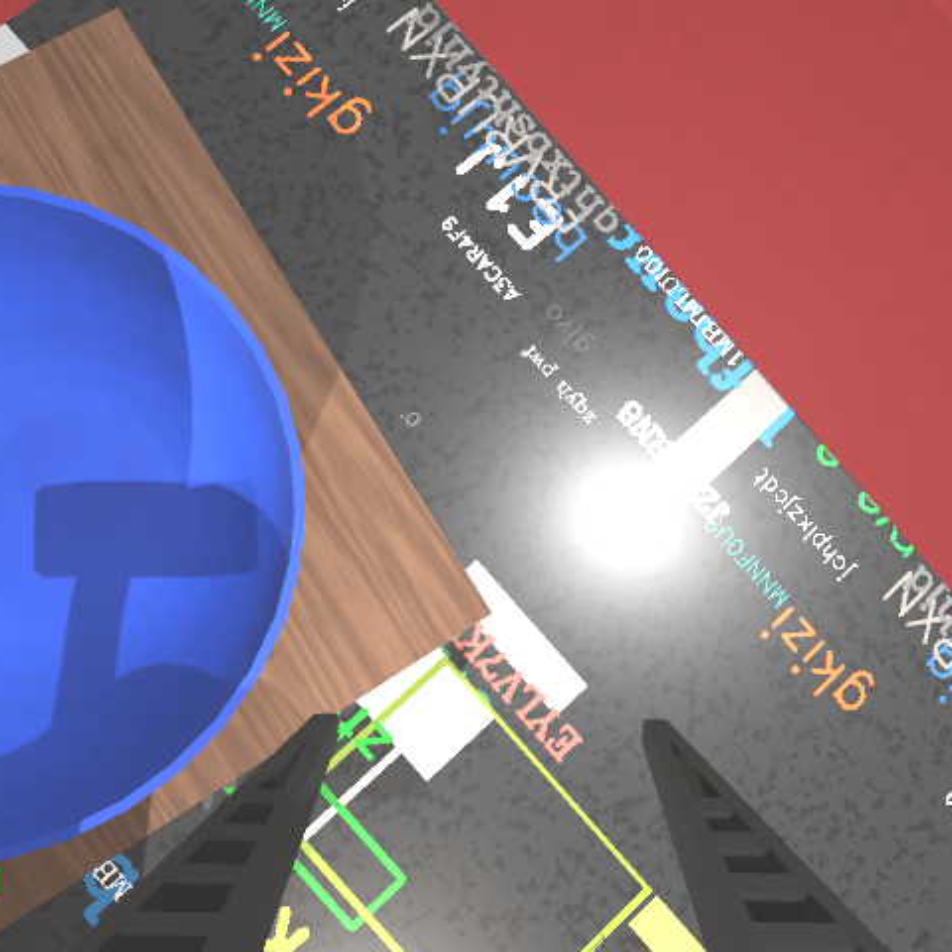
Operator: Find the left/right offset of the bowl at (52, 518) relative to the tips of the gripper. Reply in plain English.
Robot: The lateral shift required before the jaws line up with the bowl is 15.8cm left.
Operator: Left/right offset of the point at (518, 595) with respect to the end effector? Reply in plain English.
Robot: To line the gripper up with the point at (518, 595), it needs to move 1.0cm right.
Operator: The point at (264, 145) is the target. How far do I shift sideways and vertically to align? Reply in plain English.
Robot: Centering the claw on the point at (264, 145) means moving it 8.9cm left and 15.1cm up.
Operator: Fingertips: closer than 5cm to the point at (284, 433)? Answer yes or no.
Robot: no
Operator: To aim straight at the bowl, how far up or down in the gripper frame should the gripper travel? Reply in plain English.
Robot: In the end effector frame, the vertical misalignment between the approach axis and the bowl is 1.5cm up.
Operator: How far forward is the bowl, measured from the fingertips along where the gripper points? Reply in plain English.
Robot: Measured along the approach axis, the fingertips are short of the bowl by 10.0cm.
Operator: Estimate the camera's range to the point at (264, 145). Reply in plain English.
Robot: The point at (264, 145) is at a depth of 24.7cm.
